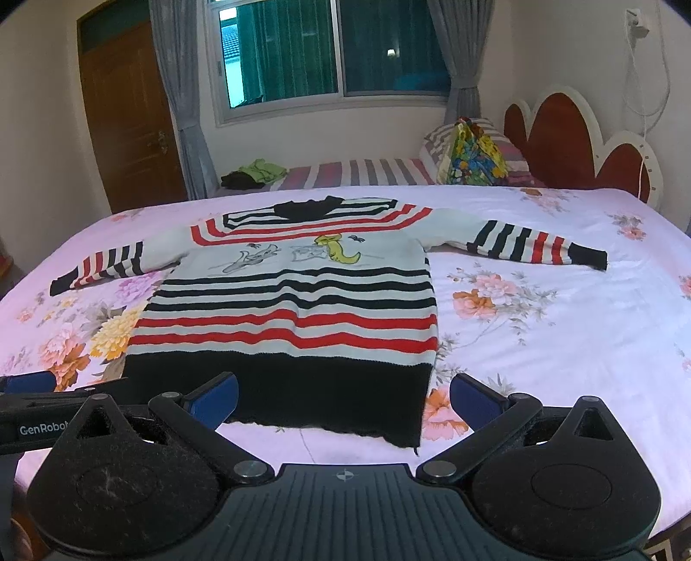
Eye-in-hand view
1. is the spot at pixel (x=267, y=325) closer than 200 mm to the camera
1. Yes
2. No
2.
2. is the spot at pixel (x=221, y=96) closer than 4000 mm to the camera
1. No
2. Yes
2.
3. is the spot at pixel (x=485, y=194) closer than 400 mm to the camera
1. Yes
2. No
2.
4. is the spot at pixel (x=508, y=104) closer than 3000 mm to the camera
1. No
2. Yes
2.
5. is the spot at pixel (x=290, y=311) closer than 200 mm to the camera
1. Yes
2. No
2.
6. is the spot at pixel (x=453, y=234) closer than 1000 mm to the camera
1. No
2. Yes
2.
